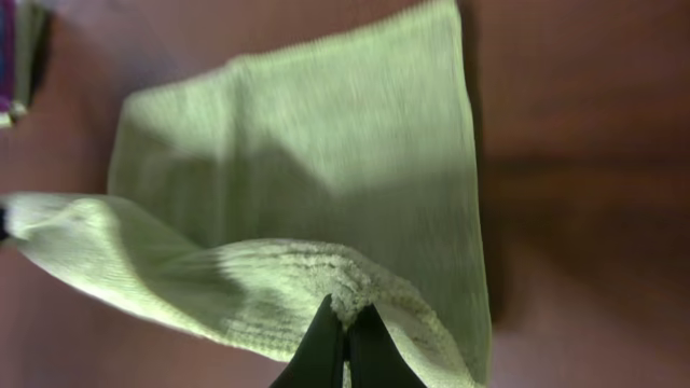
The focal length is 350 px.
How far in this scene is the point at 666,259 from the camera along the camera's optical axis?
0.405ft

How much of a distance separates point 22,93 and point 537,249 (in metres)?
0.558

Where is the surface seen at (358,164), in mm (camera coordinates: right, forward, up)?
(9, 185, 15)

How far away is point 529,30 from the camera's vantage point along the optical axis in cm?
15.8

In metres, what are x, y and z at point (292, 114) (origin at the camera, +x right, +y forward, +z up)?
(-0.030, 0.212, 0.047)

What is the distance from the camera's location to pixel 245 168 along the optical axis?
0.224m

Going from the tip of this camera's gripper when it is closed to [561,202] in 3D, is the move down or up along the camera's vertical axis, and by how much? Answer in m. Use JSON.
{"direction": "up", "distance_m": 0.031}

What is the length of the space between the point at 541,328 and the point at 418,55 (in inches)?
5.43

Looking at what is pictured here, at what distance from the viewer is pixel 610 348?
127mm

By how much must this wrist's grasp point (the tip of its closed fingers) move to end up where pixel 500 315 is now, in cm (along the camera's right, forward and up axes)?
(6.7, 5.1, -1.7)

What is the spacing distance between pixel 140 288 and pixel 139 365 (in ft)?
0.349

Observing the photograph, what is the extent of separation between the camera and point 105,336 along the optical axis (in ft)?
0.904

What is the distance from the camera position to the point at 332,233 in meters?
0.186

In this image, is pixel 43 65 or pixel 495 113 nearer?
pixel 495 113

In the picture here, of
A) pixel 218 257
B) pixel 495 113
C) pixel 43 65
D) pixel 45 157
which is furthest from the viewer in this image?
pixel 43 65

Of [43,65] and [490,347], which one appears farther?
[43,65]

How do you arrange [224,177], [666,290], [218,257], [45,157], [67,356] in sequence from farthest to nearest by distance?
[45,157] > [67,356] > [224,177] > [218,257] > [666,290]

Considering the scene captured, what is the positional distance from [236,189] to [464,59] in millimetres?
152

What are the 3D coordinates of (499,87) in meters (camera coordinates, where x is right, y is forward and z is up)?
(0.073, 0.161, 0.048)

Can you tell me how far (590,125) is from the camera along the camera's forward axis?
0.141 meters

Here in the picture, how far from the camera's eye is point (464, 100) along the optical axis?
0.544ft

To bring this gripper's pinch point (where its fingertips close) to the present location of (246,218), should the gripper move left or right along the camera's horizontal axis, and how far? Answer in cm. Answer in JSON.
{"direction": "left", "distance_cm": 5.9}

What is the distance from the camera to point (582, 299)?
0.437 feet

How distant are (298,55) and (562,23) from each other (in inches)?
5.65

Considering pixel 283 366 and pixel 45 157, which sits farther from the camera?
pixel 45 157

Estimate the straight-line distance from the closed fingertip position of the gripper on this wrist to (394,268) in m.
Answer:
0.074

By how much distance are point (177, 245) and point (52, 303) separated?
0.206 meters
